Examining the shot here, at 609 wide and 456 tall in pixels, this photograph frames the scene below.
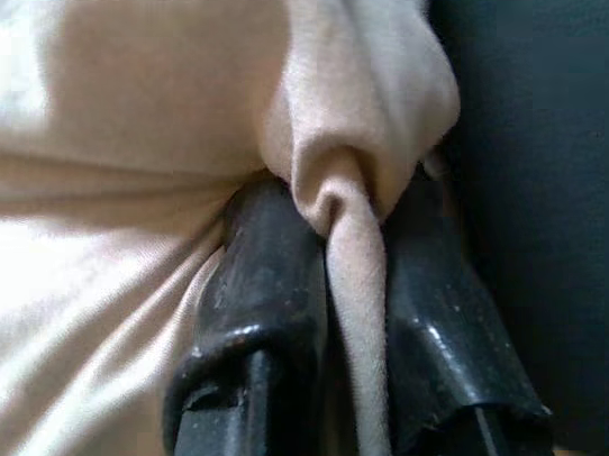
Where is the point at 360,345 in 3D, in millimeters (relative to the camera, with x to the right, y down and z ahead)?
(7, 15, 58)

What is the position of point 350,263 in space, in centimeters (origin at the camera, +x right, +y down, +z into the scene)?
(0.6, 0.5, 5.7)

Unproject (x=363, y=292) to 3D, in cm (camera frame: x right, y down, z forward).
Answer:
(0.7, 0.8, 5.7)

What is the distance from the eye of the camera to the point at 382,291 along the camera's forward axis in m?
0.06

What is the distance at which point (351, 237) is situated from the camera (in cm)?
5.8

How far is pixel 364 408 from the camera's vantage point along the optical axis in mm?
58

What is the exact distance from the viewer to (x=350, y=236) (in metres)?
0.06

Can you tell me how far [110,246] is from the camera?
3.17 inches

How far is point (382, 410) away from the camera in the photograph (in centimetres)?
5.7

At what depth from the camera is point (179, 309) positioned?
76 millimetres

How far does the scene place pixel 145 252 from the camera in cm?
7.9

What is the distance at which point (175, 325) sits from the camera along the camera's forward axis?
75mm
